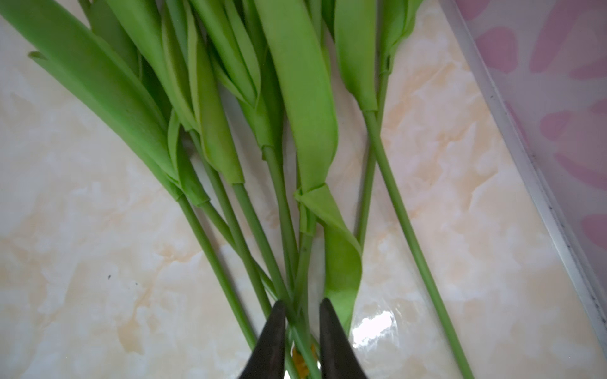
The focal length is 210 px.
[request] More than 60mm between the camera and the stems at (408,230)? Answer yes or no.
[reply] Yes
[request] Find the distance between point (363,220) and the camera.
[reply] 11.6cm
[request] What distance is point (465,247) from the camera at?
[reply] 11.9cm
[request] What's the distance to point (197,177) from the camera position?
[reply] 11.0cm
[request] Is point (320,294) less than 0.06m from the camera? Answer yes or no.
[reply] No
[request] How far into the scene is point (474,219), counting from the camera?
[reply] 11.9cm
